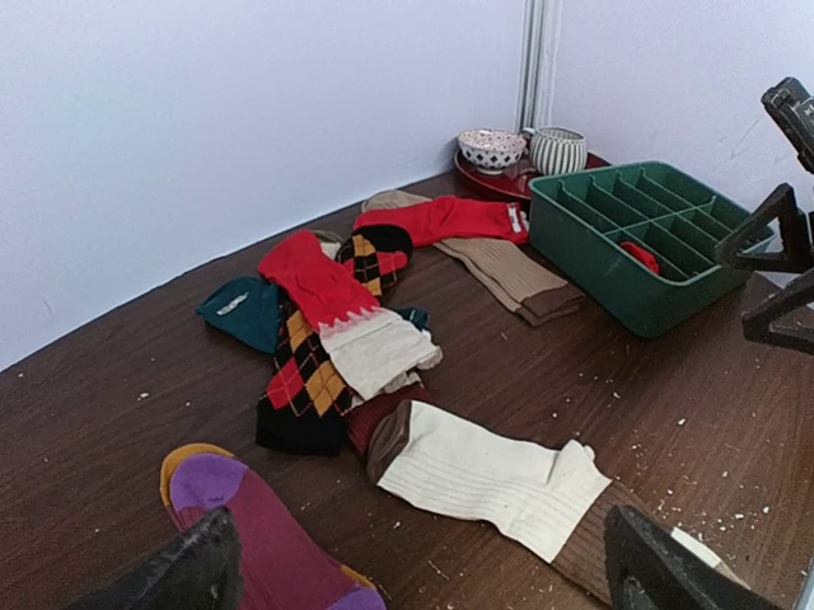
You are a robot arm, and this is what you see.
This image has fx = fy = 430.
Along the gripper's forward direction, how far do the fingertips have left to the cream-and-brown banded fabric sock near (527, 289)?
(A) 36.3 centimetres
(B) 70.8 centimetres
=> (A)
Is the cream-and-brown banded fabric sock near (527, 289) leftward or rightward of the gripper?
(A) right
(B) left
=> (A)
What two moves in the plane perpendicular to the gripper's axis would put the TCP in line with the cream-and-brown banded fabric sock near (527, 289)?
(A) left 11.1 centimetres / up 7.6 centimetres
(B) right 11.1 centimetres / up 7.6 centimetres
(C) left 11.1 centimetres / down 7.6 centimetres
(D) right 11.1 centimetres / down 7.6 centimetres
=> (D)
